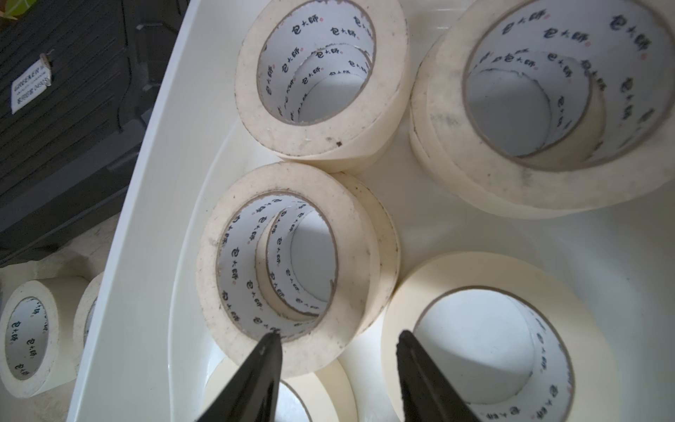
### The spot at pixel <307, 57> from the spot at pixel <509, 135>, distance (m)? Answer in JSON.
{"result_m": 0.166}

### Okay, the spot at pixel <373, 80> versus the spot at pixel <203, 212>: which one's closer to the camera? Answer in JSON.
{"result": "spot at pixel <373, 80>"}

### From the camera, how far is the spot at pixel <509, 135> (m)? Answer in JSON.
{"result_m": 0.174}

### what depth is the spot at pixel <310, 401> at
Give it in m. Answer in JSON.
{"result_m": 0.158}

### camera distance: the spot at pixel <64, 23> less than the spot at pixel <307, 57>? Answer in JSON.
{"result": false}

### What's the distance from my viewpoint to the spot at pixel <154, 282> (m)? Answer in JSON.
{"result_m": 0.175}

